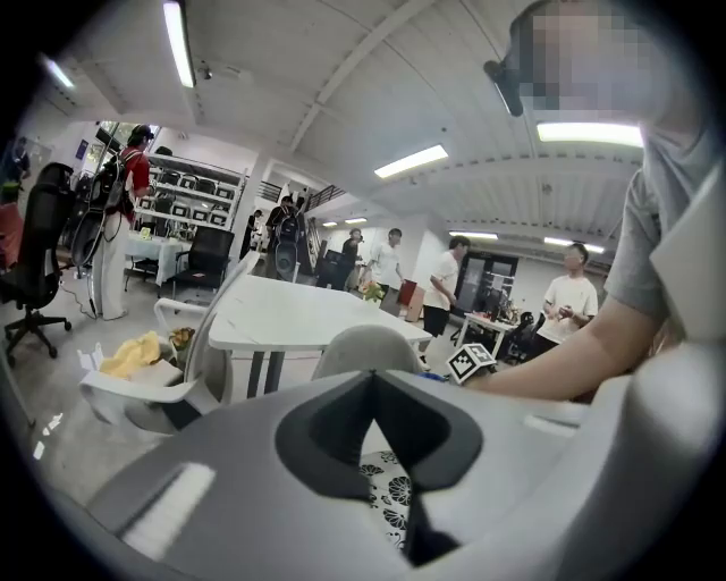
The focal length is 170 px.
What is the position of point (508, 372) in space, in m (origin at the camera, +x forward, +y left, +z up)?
(0.258, -0.279, -0.165)

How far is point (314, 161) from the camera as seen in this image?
9.568 feet

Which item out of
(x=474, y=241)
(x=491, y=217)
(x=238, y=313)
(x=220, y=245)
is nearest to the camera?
(x=238, y=313)

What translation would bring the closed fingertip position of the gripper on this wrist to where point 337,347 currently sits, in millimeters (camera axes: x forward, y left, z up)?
(232, 68, -70)

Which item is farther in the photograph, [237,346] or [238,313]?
[238,313]

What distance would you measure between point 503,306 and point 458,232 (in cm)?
197.9

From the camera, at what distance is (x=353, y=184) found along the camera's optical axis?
3510 mm

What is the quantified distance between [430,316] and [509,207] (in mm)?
2775

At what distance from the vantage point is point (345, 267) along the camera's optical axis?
2.475m

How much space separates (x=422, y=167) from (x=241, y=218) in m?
3.254

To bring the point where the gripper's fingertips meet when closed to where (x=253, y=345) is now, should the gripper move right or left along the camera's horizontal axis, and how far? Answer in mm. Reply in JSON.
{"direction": "left", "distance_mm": 207}

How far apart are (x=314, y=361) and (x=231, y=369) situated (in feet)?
3.537

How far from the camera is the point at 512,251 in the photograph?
3.868 meters

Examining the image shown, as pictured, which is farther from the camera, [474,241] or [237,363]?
[474,241]

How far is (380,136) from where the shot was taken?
6.479 feet

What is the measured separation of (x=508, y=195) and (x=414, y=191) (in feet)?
5.958

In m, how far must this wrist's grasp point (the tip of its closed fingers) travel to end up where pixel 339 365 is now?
0.258

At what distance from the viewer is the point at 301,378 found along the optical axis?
1.252 meters

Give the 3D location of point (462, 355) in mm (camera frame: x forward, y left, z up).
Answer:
(347, -219, -154)

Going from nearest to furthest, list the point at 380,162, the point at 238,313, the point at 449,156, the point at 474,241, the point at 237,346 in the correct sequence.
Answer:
the point at 237,346, the point at 238,313, the point at 449,156, the point at 380,162, the point at 474,241

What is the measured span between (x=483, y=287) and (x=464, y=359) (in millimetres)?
5407

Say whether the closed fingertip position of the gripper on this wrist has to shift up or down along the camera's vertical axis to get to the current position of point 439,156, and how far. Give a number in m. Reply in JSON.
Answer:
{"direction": "up", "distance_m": 1.582}

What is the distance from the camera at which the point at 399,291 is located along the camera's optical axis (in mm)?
4033

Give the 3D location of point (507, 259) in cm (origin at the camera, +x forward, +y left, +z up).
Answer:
(416.1, -414.8, 87.1)

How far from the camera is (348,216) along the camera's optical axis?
507.4 centimetres

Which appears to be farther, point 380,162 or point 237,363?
point 380,162

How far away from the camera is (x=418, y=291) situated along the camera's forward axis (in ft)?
12.861
